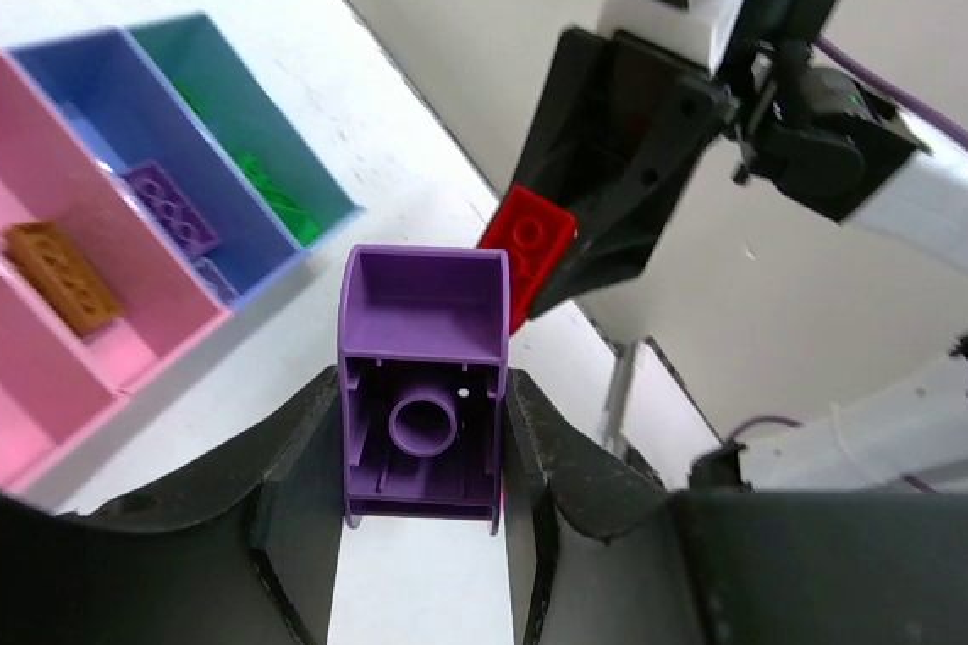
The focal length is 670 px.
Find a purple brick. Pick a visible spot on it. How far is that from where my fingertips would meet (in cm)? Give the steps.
Where the fingertips would meet: pixel (425, 384), depth ≈ 14.9 cm
Purple brick: pixel (423, 380), depth ≈ 13.3 cm
Ahead = object depth − fingertip depth = 13.3 − 14.9 = -1.6 cm
Right of the fingertips ≈ 0.0 cm
Down from the fingertips ≈ -0.3 cm
Straight-line distance = √(ahead² + right² + down²) = √((-1.6)² + 0.0² + (-0.3)²) = 1.6 cm
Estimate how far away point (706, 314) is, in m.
0.868
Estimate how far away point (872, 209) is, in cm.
37.3
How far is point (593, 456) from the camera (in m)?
0.093
